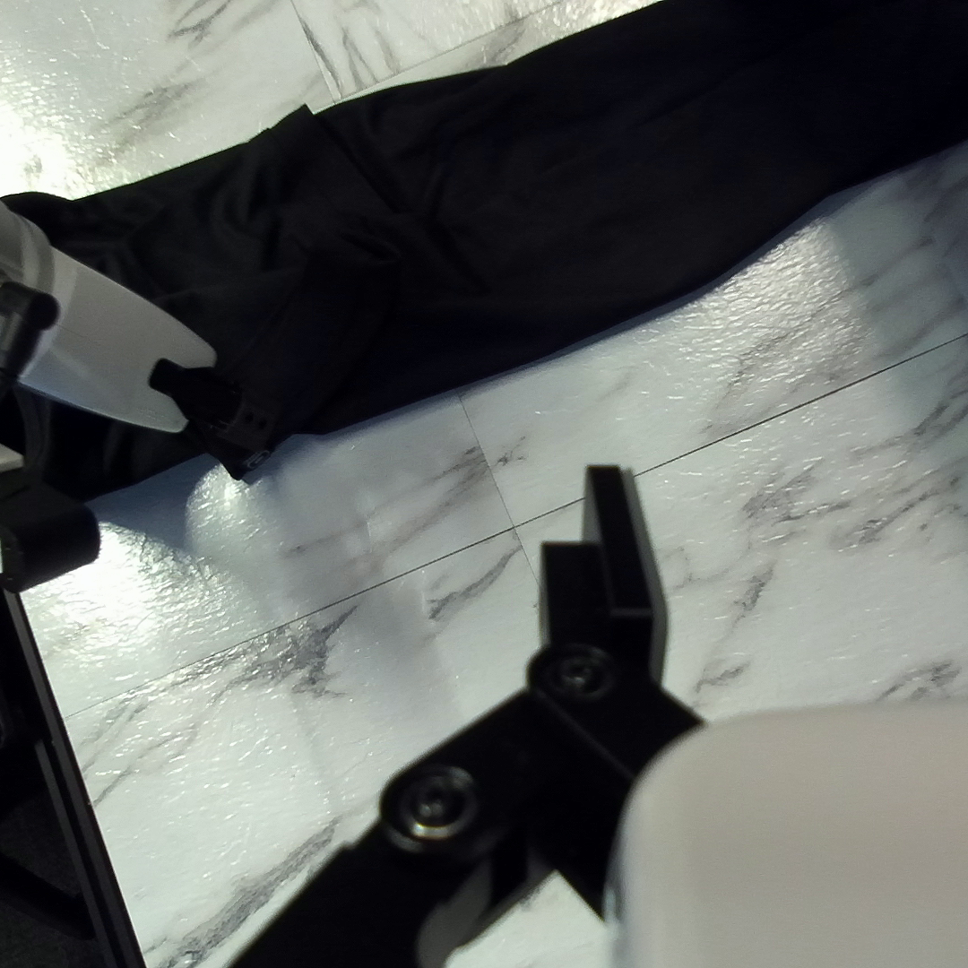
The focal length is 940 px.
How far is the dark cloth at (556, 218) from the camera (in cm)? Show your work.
Actual span ≈ 18.4 cm
Opposite edges: (510, 64), (592, 334)
Span in pixels = √((592 - 510)² + (334 - 64)²) = 282 px
Depth = focal length × actual span / span in pixels = 940 × 18.4 / 282 = 61.3 cm
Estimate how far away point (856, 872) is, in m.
0.067
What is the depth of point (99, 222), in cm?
60.3
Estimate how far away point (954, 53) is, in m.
0.554
